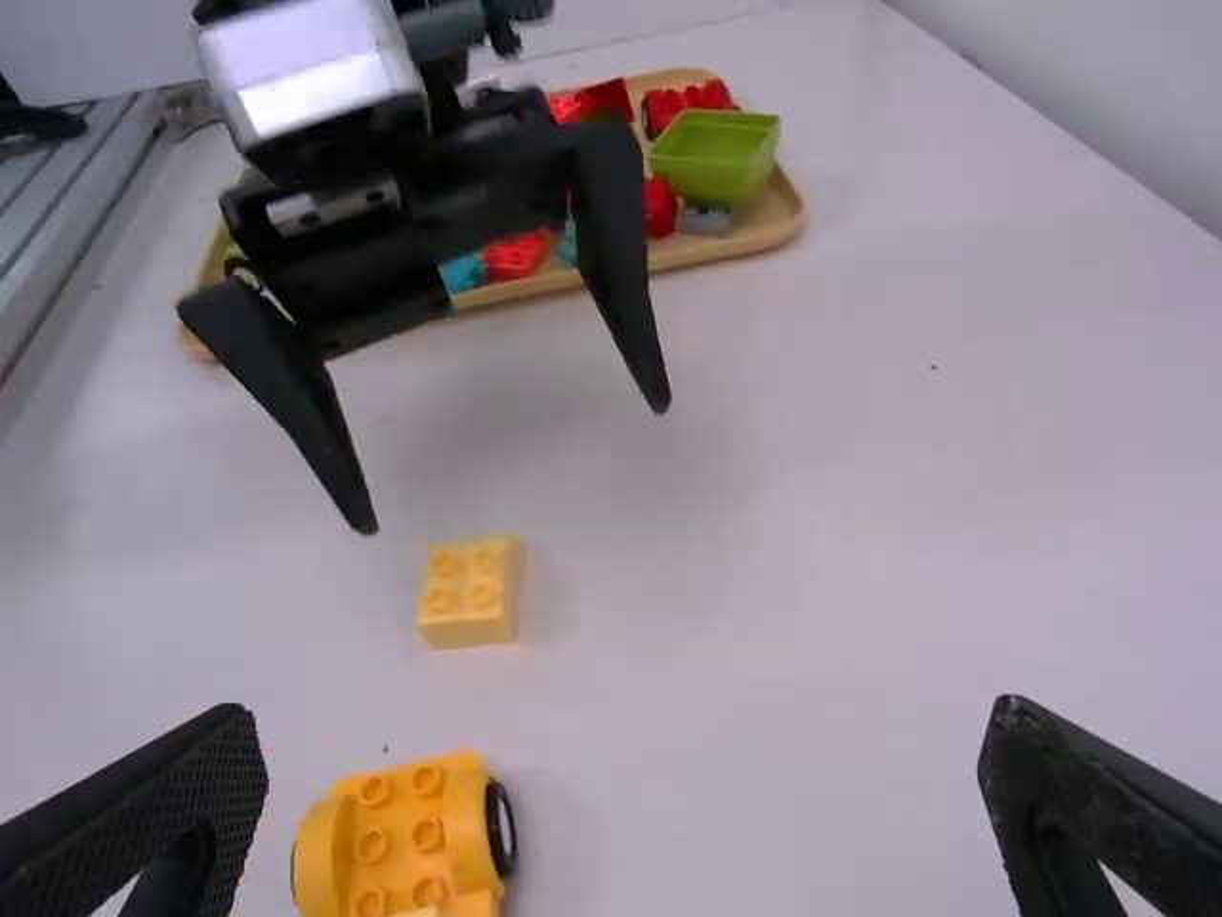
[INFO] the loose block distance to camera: 273mm
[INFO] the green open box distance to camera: 457mm
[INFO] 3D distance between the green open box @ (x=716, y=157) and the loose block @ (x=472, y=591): 320mm
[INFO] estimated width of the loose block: 36mm
